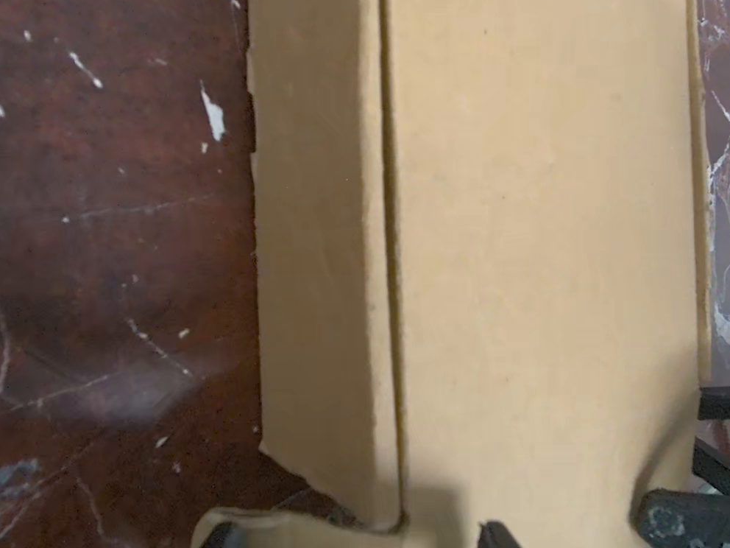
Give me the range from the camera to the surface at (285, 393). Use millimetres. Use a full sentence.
The range from the camera to the surface at (285, 393) is 116 millimetres.

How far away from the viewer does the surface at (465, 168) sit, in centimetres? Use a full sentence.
The range from the camera to the surface at (465, 168) is 10.4 centimetres.

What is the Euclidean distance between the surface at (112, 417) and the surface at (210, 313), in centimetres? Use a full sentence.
The actual distance between the surface at (112, 417) and the surface at (210, 313) is close to 3.0 centimetres.

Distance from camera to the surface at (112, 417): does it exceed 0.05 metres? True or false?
True.

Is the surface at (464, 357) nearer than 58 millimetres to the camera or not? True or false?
False.

